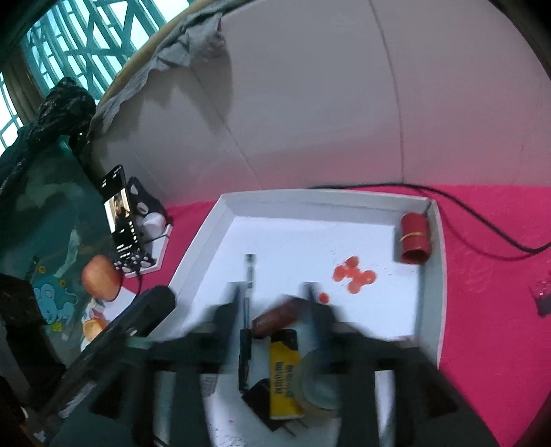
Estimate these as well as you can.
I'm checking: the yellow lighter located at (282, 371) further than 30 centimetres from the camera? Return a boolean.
false
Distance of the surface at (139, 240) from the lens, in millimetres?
The z-distance from the camera to the surface at (139, 240) is 286 millimetres.
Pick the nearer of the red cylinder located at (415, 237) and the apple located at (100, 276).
Weighing the red cylinder located at (415, 237) against the apple located at (100, 276) for camera distance, the nearer is the red cylinder.
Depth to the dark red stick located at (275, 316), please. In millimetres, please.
From the viewpoint of this photo, the dark red stick located at (275, 316) is 169 millimetres away.
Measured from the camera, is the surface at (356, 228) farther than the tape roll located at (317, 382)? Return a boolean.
true
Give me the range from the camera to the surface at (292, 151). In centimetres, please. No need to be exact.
The surface at (292, 151) has a depth from the camera of 24 centimetres.
